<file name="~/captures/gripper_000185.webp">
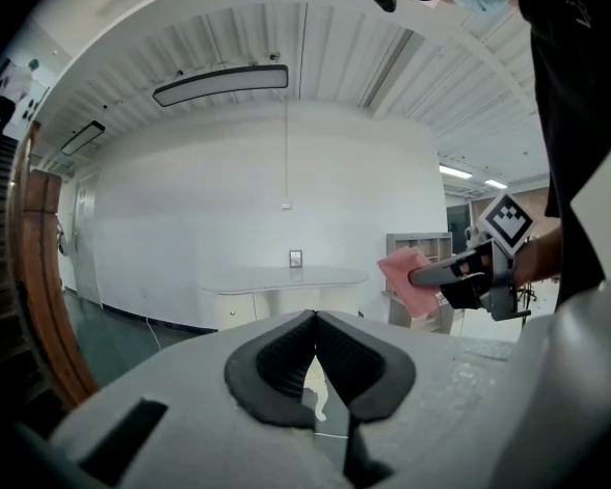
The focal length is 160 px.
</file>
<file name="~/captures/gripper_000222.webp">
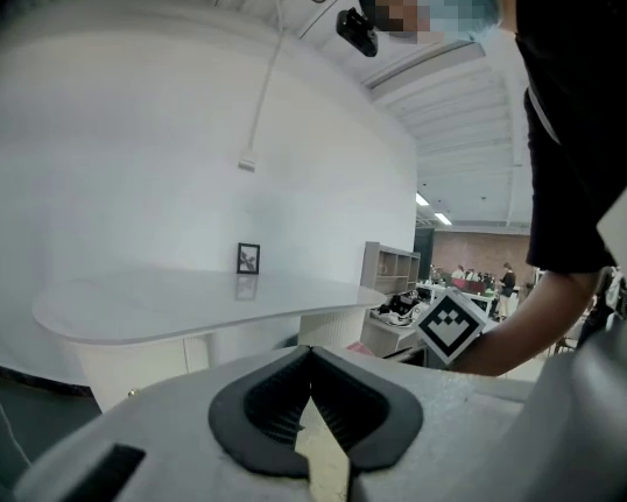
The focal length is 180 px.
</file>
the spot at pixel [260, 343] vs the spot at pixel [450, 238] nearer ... the spot at pixel [260, 343]
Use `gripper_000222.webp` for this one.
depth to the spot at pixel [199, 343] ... 1.3 feet
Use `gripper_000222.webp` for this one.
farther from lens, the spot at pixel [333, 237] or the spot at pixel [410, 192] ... the spot at pixel [410, 192]
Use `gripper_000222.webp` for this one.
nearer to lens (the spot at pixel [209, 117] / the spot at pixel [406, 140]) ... the spot at pixel [209, 117]
